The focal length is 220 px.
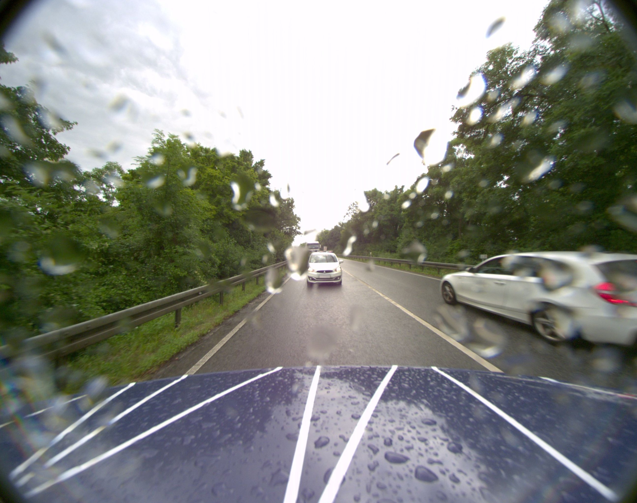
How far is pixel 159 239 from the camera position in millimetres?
6663

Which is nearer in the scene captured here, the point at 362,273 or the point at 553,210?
the point at 553,210

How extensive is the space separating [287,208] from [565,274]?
3822 centimetres

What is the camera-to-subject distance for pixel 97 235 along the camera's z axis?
6.11m

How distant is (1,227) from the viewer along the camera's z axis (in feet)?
9.80

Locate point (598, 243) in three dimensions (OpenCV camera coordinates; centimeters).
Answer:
(1038, -40, 833)

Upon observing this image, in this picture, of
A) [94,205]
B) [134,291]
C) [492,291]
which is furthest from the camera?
[94,205]

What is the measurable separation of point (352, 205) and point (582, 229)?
37925mm

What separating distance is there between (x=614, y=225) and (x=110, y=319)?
595 inches

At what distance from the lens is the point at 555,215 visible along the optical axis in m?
8.98

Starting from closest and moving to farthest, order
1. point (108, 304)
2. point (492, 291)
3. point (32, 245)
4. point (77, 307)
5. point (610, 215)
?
point (32, 245) < point (77, 307) < point (492, 291) < point (108, 304) < point (610, 215)

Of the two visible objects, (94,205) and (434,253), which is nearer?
(94,205)

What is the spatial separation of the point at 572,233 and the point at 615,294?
29.1ft

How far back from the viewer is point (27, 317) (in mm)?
3205

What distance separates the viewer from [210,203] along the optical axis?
40.4ft

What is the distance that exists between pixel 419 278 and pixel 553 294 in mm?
9407

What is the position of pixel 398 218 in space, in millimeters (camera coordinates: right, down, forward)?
(10729, -4837, 30248)

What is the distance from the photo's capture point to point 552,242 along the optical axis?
8.91 m

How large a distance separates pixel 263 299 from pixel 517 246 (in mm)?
13900

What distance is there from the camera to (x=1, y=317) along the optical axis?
2878 millimetres

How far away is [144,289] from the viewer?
5.91 metres

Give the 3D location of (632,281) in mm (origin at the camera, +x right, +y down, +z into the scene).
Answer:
(3667, 322, 2618)
